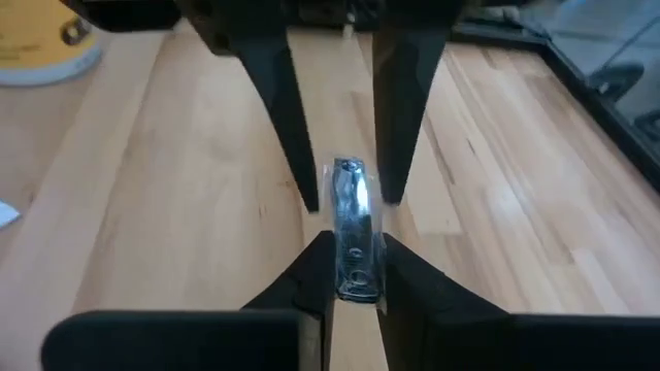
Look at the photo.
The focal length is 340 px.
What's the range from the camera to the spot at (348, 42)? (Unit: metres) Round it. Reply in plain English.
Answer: The estimated depth of the spot at (348, 42) from the camera is 0.43 m.
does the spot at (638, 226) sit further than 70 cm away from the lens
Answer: no
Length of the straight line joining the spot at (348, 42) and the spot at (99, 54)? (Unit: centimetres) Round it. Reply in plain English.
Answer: Between the spot at (348, 42) and the spot at (99, 54), the distance is 28 cm.
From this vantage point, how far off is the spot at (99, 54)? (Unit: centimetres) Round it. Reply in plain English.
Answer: The estimated depth of the spot at (99, 54) from the camera is 33 cm.
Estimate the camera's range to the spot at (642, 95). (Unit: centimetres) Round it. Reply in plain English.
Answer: The distance between the lens and the spot at (642, 95) is 46 cm.
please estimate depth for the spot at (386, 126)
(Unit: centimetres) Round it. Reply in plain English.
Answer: The z-distance from the camera to the spot at (386, 126) is 11 cm.
